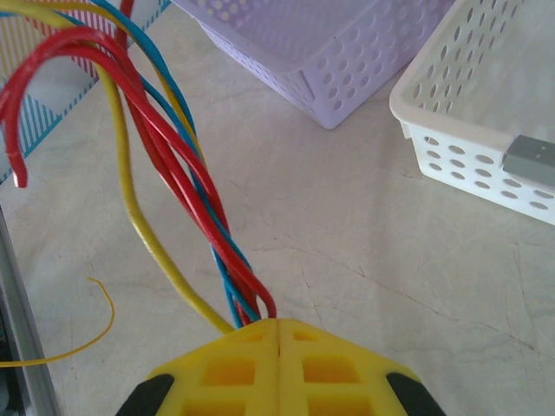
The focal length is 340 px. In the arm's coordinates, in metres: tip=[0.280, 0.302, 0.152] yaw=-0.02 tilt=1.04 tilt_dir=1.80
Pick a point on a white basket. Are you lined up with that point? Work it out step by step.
White basket: pixel (477, 88)
Going straight down, the gripper lands at: (369, 374)
Offset right in the image ≈ 0.107 m
Offset up in the image ≈ 0.183 m
Image right, in the arm's axes = (cos(yaw), sin(yaw)) = (cos(-0.02), sin(-0.02)) = (1.000, -0.020)
Image up, in the arm's axes = (-sin(yaw), cos(yaw)) = (0.020, 1.000)
Move = offset right × image right + offset up × image up = 0.107 × (1.000, -0.020) + 0.183 × (0.020, 1.000) = (0.111, 0.181) m
Target = tip + move = (0.280, 0.302) + (0.111, 0.181) = (0.391, 0.483) m
Distance to move = √(0.111² + 0.181²) = 0.212 m
Lined up (within 0.02 m)? 0.212 ≥ 0.02, so no
